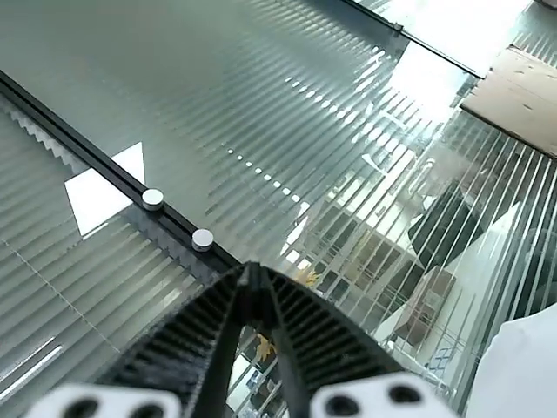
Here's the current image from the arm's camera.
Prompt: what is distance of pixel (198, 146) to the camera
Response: 829 millimetres

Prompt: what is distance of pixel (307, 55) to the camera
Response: 1114 millimetres

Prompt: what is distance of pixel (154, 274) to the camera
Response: 641 millimetres

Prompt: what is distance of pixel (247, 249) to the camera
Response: 710 millimetres

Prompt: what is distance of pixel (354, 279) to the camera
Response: 714 millimetres

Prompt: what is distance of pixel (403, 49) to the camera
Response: 1238 millimetres

